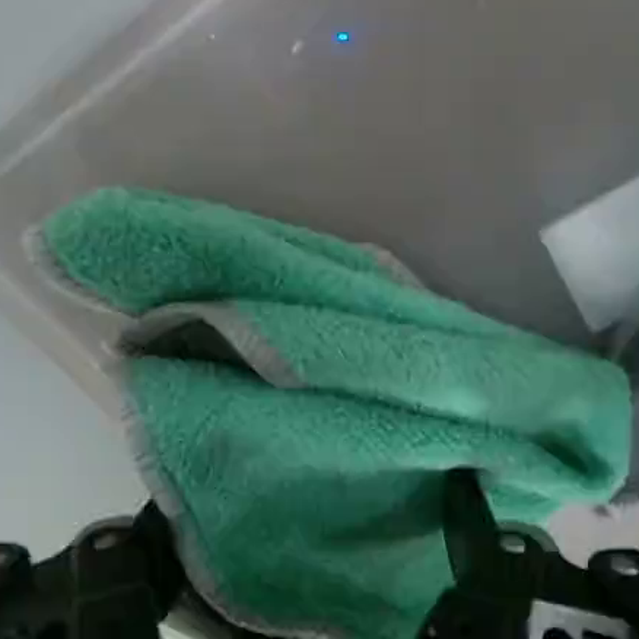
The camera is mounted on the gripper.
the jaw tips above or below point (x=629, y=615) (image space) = Above.
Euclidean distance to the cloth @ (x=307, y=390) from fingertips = 0.058 m.
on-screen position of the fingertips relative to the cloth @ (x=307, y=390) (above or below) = Below.
